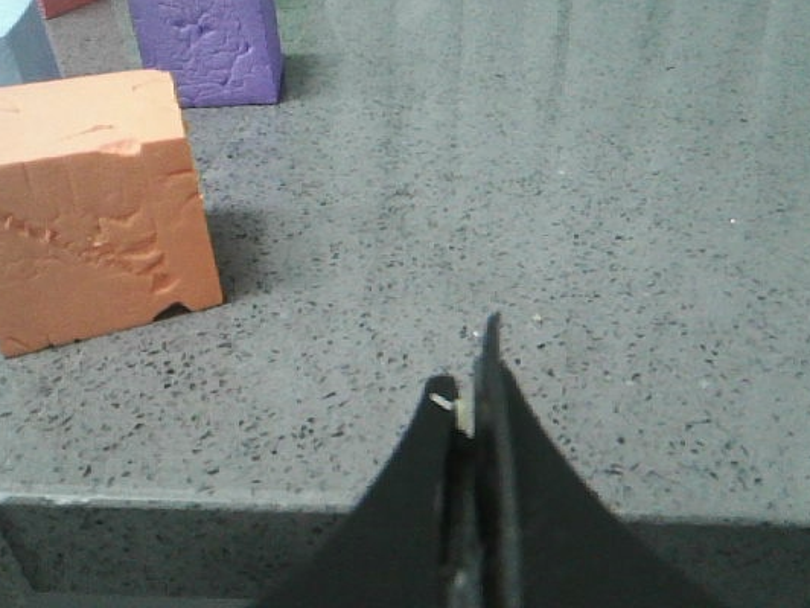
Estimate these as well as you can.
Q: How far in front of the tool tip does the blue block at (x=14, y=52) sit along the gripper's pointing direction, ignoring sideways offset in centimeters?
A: Approximately 19.8 cm.
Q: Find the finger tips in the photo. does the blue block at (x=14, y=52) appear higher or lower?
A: Higher.
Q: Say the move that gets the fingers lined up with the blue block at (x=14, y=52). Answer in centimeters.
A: Left: 17.6 cm, up: 3.1 cm.
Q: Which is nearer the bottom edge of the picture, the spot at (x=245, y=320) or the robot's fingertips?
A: The robot's fingertips.
